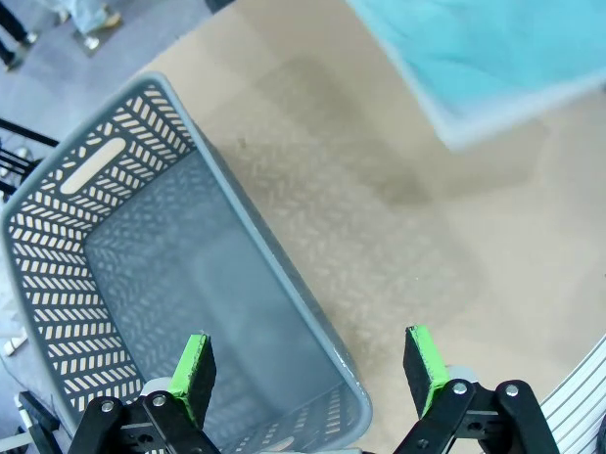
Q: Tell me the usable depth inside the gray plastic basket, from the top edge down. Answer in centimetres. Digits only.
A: 12.2
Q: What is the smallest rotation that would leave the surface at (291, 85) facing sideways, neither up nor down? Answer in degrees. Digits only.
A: 90
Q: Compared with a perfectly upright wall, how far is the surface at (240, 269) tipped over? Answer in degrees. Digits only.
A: 89
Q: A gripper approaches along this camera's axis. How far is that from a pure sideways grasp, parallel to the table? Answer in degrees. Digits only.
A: 77
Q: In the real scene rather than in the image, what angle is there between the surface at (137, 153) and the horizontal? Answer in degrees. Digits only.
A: 86
